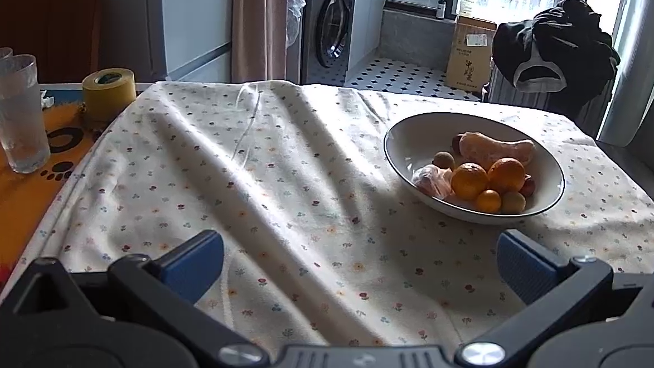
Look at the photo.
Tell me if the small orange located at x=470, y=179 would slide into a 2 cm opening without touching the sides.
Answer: no
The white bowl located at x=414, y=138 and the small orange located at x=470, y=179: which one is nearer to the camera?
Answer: the small orange
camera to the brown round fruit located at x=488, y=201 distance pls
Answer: 39.2 cm
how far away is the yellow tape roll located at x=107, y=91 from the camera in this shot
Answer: 47.6 cm
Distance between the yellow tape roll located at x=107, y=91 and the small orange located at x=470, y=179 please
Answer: 46.3 cm
